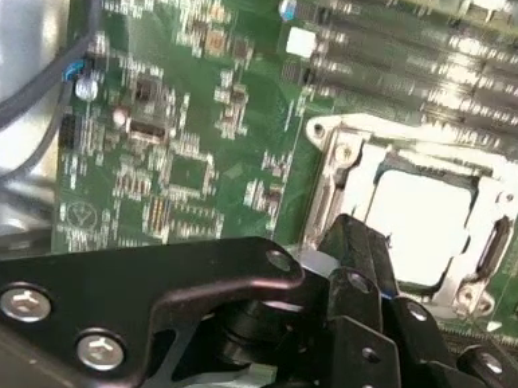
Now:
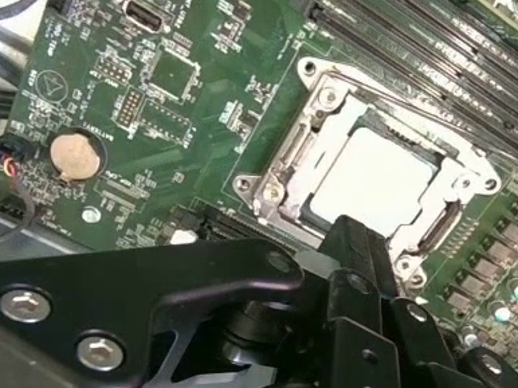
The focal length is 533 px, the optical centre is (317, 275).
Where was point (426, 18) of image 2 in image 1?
[421, 49]
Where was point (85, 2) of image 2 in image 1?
[92, 131]
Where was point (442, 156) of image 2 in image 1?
[476, 177]
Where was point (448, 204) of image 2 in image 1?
[497, 223]
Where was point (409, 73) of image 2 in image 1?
[420, 106]
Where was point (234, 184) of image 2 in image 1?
hidden
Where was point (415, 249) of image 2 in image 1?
[474, 276]
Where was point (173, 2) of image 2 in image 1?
[172, 106]
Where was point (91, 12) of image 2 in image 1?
[100, 139]
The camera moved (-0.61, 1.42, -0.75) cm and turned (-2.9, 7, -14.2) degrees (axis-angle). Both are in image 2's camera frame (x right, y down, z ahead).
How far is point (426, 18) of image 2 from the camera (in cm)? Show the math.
Same point in image 1: (421, 49)
Lens distortion: small
Without the rotation = (421, 49) rotated by (2.9, -7, 14.2) degrees = (412, 47)
Disparity in y = 47 - 18 = 29 px
Pixels from centre = 47 - 275 = -228 px
Depth = (focal length · move down - pixels from centre · move ahead) / disparity = (533 · 1.42 - (-228) · (-0.75)) / 29 = (756.86 - 171) / 29 = 585.86 / 29 = 20.2 cm
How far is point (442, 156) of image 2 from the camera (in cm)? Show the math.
Same point in image 1: (476, 177)
Lens distortion: small
Without the rotation = (476, 177) rotated by (2.9, -7, 14.2) degrees = (431, 186)
Disparity in y = 186 - 156 = 30 px
Pixels from centre = 186 - 275 = -89 px
Depth = (focal length · move down - pixels from centre · move ahead) / disparity = (533 · 1.42 - (-89) · (-0.75)) / 30 = (756.86 - 66.75) / 30 = 690.11 / 30 = 23.0 cm
